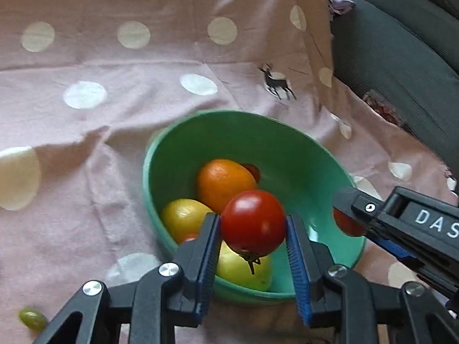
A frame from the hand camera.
<question>Which way should the camera turn, right or left, for the pink spotted cloth at x=76, y=56 to still be visible after whatever is at the centre of the current view has left the frame?</question>
<answer>left</answer>
<question>If the pink spotted cloth at x=76, y=56 were pushed directly away from the centre of the photo, which way would it move in the image, left or right?</question>
<answer>left</answer>
